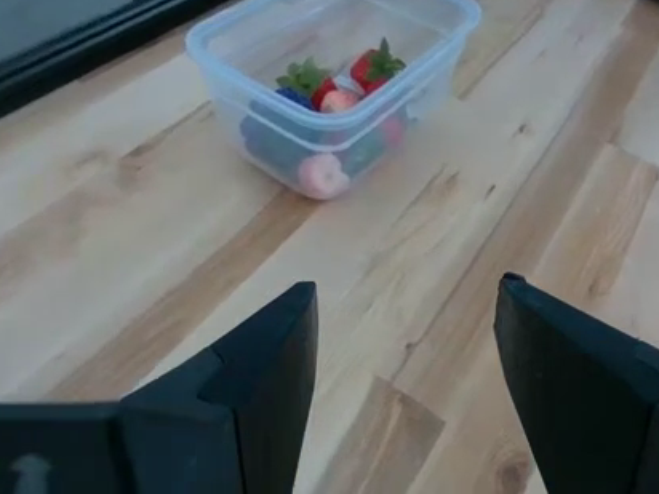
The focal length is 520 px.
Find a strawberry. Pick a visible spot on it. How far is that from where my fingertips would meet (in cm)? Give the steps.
Where the fingertips would meet: at (403, 302), depth ≈ 11.0 cm
Strawberry: at (376, 64), depth ≈ 39.1 cm
Forward = object depth - fingertip depth = 39.1 - 11.0 = 28.1 cm
Right of the fingertips ≈ 0.6 cm
Down from the fingertips ≈ -13.0 cm
Distance = sqrt(forward^2 + right^2 + down^2) = sqrt(28.1^2 + 0.6^2 + (-13.0)^2) = 31.0 cm
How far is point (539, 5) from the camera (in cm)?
53.0
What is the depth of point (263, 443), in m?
0.068
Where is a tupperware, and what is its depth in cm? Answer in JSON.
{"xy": [352, 3], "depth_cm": 39.5}
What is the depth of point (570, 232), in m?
0.333
